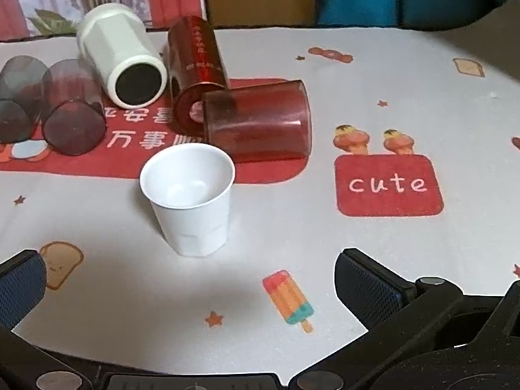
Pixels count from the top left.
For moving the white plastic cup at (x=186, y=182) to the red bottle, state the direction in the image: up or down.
up

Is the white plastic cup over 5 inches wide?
no

